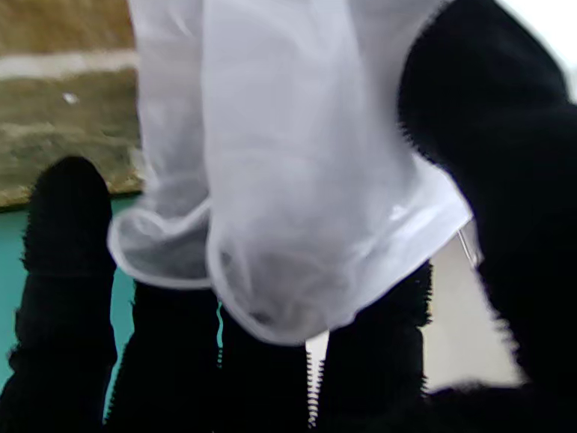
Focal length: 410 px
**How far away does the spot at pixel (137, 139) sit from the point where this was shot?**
4.7 inches.

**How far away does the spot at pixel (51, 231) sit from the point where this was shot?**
3.5 inches.

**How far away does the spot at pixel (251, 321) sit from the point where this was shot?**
3.6 inches.

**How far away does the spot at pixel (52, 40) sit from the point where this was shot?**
2.6 inches.

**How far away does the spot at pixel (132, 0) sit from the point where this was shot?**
2.4 inches.

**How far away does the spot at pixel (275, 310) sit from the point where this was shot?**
3.6 inches.

